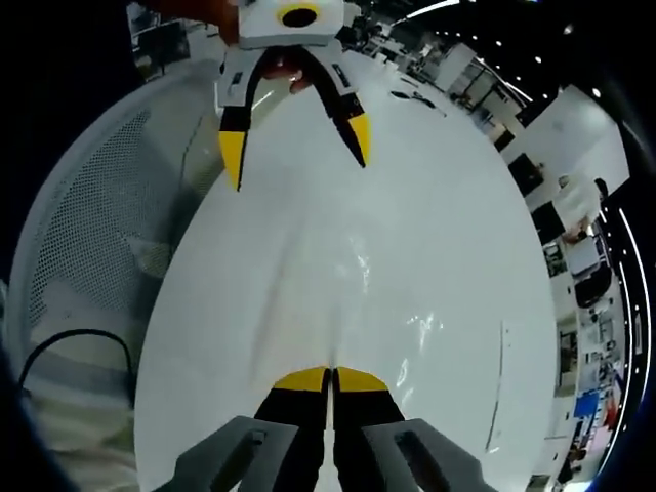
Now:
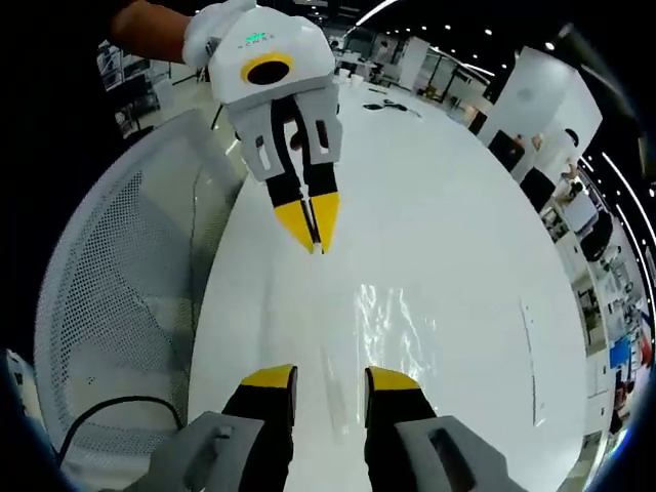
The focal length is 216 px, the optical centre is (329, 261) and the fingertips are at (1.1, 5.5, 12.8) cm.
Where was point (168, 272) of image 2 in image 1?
[153, 214]
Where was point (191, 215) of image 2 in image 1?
[185, 160]
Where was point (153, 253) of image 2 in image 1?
[140, 192]
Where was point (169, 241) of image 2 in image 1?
[158, 182]
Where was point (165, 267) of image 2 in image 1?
[149, 207]
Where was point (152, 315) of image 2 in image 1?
[127, 254]
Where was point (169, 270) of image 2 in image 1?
[154, 212]
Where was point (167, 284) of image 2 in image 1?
[148, 225]
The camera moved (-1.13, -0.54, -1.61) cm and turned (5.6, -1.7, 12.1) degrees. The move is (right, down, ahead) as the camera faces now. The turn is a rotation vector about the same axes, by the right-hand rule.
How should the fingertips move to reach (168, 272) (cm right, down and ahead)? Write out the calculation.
Same point in image 1: (153, 214)
Lens distortion: too large to triangulate
Depth by eye ≈ 20.2 cm
Right of the camera ≈ -18.8 cm
Down from the camera ≈ 1.2 cm
Offset = (right, down, depth) - fingertips = (-18.8, 1.2, 20.2) - (1.1, 5.5, 12.8) = (-19.9, -4.3, 7.4) cm
If I closed now, would that point be between the fingertips? no
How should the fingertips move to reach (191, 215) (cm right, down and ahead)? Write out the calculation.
Same point in image 1: (185, 160)
Lens distortion: too large to triangulate
Depth by eye ≈ 24.2 cm
Right of the camera ≈ -18.5 cm
Down from the camera ≈ -6.2 cm
Offset = (right, down, depth) - fingertips = (-18.5, -6.2, 24.2) - (1.1, 5.5, 12.8) = (-19.6, -11.7, 11.4) cm
If I closed now, would that point be between the fingertips? no
